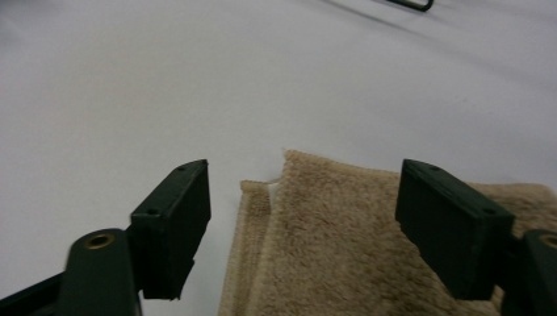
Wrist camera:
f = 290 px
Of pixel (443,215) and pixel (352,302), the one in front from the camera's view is pixel (443,215).
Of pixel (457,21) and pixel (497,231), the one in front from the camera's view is pixel (497,231).
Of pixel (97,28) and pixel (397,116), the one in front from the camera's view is pixel (397,116).
